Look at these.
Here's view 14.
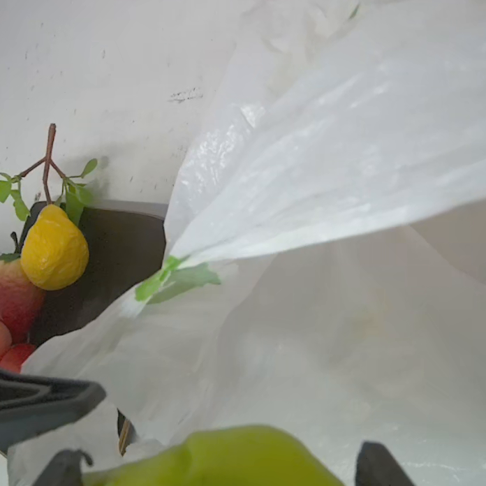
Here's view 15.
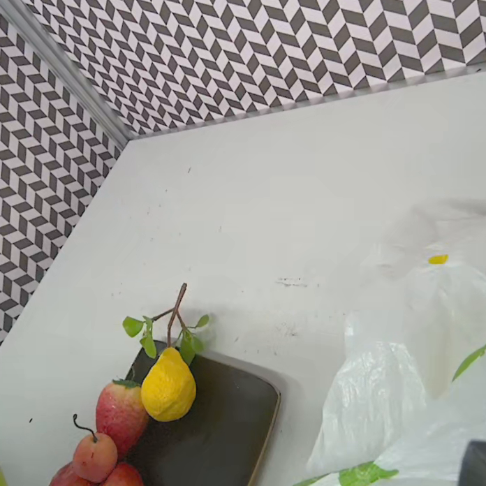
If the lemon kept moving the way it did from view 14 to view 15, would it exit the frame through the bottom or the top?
the bottom
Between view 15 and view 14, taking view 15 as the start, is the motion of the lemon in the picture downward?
no
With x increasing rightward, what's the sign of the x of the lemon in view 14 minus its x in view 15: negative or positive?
negative
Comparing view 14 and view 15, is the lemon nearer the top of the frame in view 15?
no
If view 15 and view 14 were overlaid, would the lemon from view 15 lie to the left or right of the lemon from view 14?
right
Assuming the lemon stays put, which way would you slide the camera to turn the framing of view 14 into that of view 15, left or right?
left
